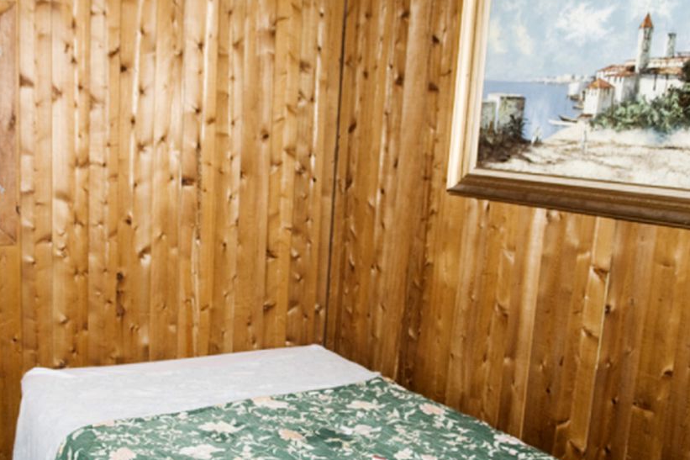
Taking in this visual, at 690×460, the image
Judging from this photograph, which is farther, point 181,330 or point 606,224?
point 181,330

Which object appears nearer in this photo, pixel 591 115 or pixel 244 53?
pixel 591 115

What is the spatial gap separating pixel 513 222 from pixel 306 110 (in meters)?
1.25

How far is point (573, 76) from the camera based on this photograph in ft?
9.95

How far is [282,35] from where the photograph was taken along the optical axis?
391cm

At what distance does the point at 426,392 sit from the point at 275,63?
163cm

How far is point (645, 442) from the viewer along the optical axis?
2808mm

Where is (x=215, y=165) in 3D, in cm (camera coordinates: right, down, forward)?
(-59, -29, 380)

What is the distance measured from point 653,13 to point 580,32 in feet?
0.91

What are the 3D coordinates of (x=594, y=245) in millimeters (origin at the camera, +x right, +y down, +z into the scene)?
(835, 58, 2962)

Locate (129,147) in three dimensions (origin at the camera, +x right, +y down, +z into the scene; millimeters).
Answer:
(-930, -358, 3586)

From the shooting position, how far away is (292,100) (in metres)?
3.98

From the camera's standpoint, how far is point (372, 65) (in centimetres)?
391

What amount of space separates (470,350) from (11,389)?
6.30 ft

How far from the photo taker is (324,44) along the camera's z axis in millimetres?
4023

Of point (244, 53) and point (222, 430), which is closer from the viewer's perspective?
point (222, 430)

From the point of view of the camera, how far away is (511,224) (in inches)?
128

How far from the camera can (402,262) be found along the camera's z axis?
147 inches

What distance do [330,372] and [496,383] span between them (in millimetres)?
708

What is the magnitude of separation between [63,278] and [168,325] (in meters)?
0.54

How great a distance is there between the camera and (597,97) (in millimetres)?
2942
